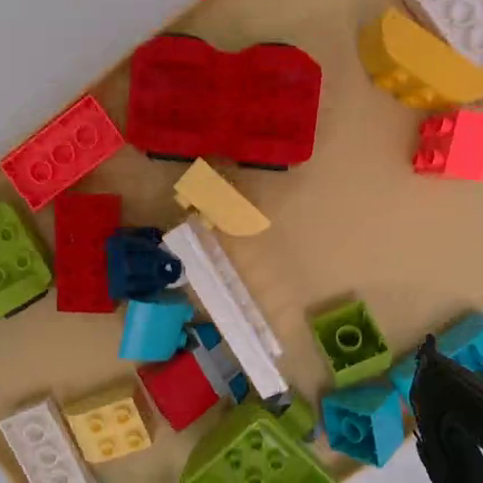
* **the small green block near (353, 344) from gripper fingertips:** 0.166 meters.
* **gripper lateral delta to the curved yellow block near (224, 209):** Right 0.013 meters.
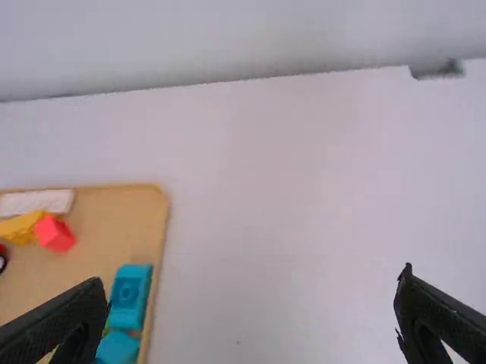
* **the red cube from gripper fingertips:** 0.314 meters.
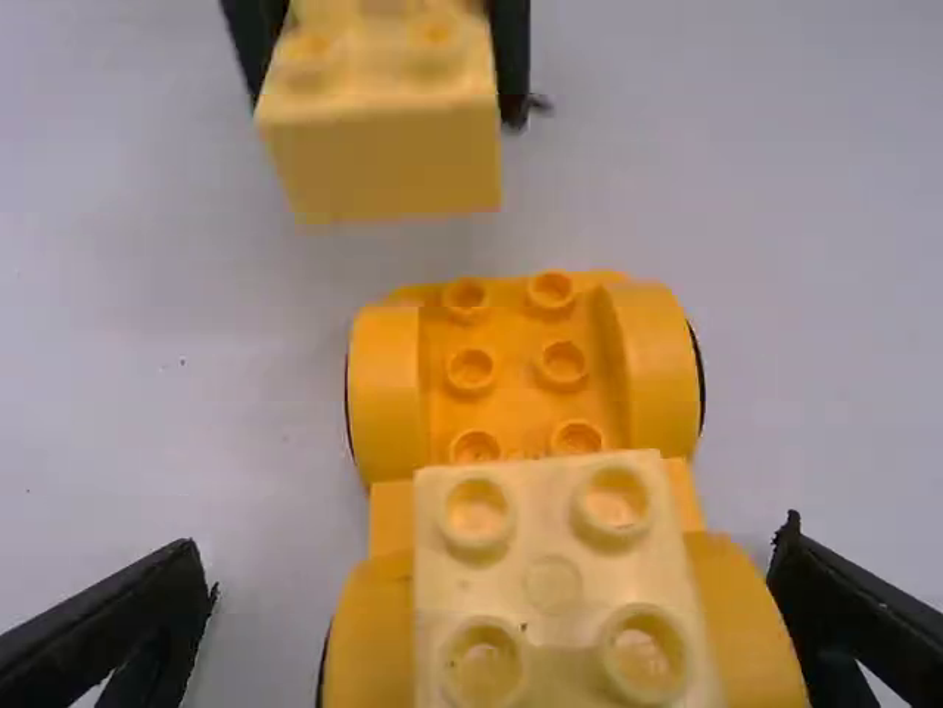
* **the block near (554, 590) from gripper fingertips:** 0.031 meters.
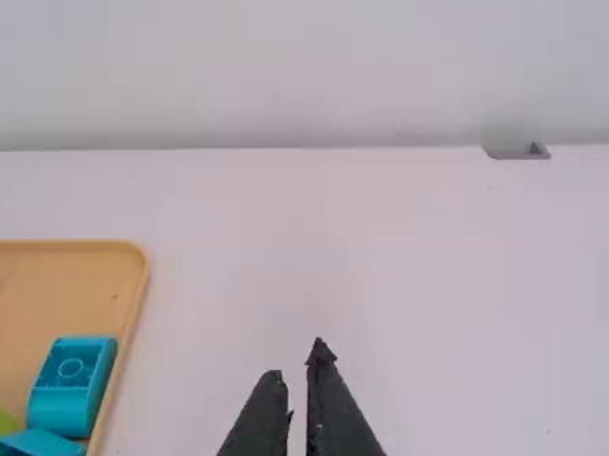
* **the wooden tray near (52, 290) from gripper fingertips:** 0.338 meters.
